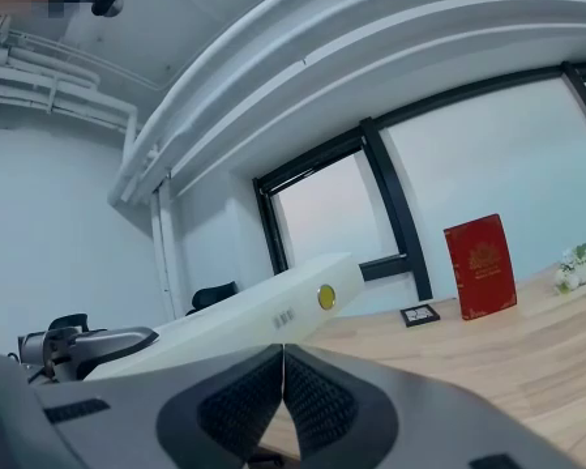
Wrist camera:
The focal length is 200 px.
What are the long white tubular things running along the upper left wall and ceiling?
They are pipes.
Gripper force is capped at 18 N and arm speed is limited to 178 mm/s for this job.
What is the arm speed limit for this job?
178 mm/s
Depth reading at the folder located at (255, 312) (centimeters)?
16.8
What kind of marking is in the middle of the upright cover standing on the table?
A gold crest-like emblem
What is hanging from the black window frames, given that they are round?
The window frames are not round; they have straight sides and corners, and nothing is clearly seen hanging from them.
